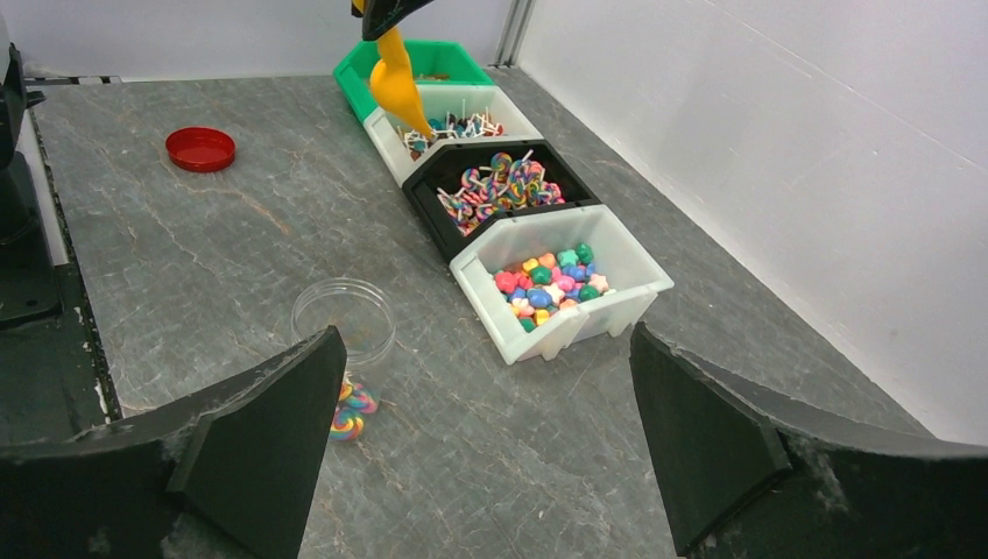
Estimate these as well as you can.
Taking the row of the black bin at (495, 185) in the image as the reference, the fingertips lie below it.
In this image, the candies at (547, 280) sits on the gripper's right.
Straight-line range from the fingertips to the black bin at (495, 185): 445 millimeters.
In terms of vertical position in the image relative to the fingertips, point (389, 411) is further down.
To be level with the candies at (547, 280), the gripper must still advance 247 millimeters.
